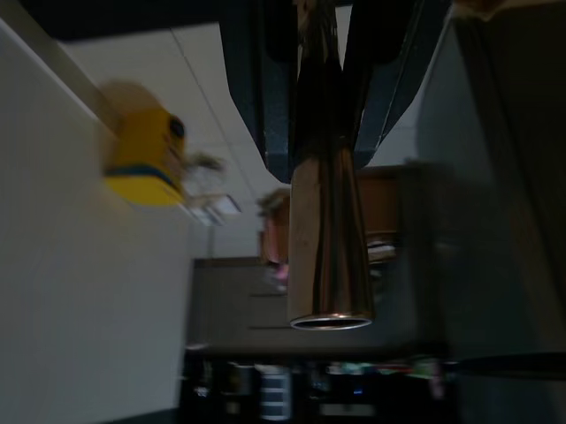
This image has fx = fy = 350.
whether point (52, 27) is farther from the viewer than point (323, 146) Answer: yes
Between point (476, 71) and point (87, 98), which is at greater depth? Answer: point (87, 98)
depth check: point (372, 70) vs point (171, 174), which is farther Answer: point (171, 174)
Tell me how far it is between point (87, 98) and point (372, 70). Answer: 120.9 cm
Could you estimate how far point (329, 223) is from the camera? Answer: 6.9 cm
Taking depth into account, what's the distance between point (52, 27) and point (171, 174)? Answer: 49.0 cm
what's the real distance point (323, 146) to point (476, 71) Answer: 91.9 cm
